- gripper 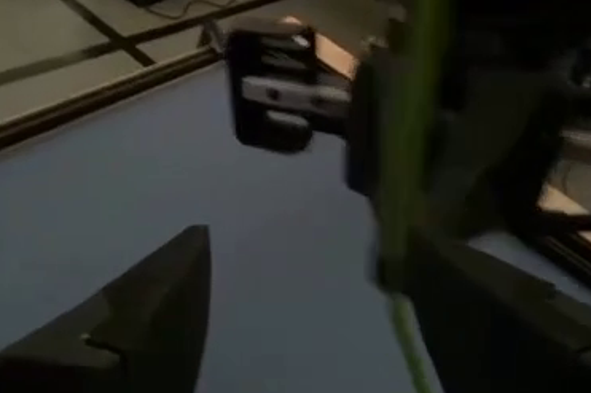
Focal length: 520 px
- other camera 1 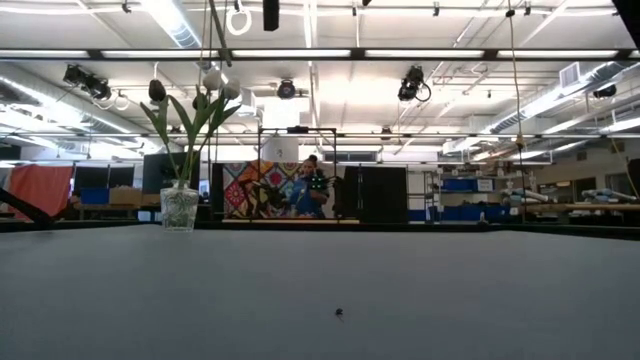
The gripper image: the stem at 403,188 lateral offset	Right 29 mm
